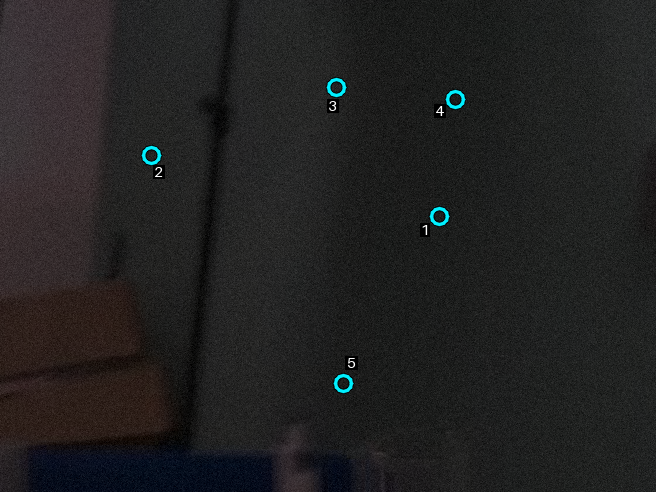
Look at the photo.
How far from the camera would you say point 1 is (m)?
1.21

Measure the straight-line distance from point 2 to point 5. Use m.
1.13

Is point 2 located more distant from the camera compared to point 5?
yep

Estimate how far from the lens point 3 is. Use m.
1.50

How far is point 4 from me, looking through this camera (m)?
1.21

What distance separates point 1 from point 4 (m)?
0.15

